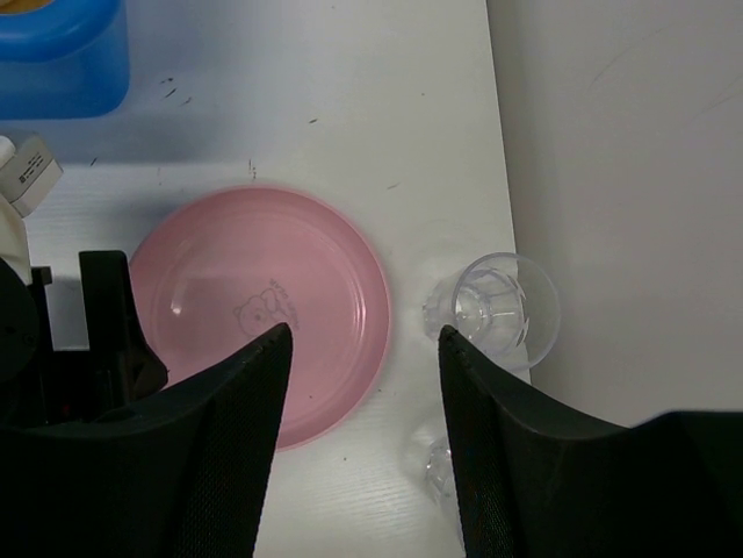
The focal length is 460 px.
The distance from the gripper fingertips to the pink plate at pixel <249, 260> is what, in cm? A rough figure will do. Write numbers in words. twenty-three centimetres
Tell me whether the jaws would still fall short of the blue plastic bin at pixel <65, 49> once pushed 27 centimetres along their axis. no
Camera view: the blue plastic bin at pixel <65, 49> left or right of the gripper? left
